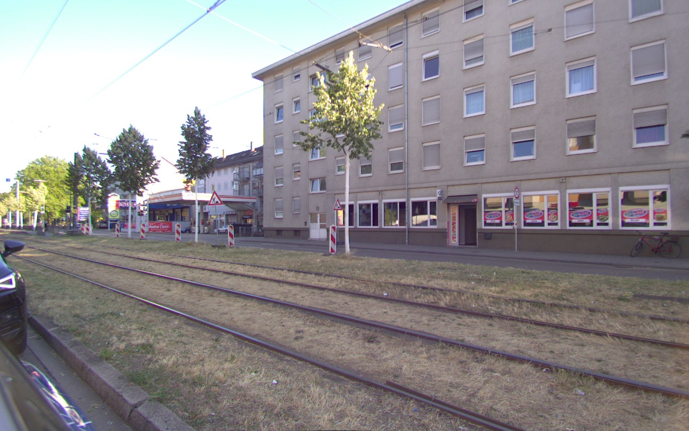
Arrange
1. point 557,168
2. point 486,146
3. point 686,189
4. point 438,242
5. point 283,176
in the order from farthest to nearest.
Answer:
point 283,176
point 438,242
point 486,146
point 557,168
point 686,189

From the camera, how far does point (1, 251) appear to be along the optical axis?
4.42m

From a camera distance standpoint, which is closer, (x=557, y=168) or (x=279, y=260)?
(x=279, y=260)

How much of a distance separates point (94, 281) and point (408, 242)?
56.7ft

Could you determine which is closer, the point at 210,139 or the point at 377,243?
the point at 210,139

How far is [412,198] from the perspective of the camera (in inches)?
889

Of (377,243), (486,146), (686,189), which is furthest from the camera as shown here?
(377,243)

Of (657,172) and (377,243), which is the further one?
(377,243)

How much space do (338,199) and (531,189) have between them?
12829 mm

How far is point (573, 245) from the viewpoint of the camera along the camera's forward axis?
55.7ft

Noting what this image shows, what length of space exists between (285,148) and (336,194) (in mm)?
7100

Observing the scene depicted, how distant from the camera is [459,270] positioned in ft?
32.7

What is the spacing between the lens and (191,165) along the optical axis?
63.8 ft

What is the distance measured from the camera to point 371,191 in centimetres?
2458

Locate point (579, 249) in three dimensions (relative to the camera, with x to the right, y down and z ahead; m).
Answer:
(11.32, 1.60, 16.85)

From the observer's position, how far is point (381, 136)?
12.0 metres

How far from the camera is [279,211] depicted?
31.0 meters

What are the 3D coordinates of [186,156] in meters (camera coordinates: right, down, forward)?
(-8.19, -2.99, 19.17)

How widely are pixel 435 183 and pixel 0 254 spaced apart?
1989 centimetres

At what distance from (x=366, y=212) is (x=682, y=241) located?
63.6 feet

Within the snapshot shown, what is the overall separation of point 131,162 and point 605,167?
28439 millimetres

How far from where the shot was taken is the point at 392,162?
23.6 meters

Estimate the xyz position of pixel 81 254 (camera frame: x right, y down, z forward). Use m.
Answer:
(-12.55, 1.89, 17.44)
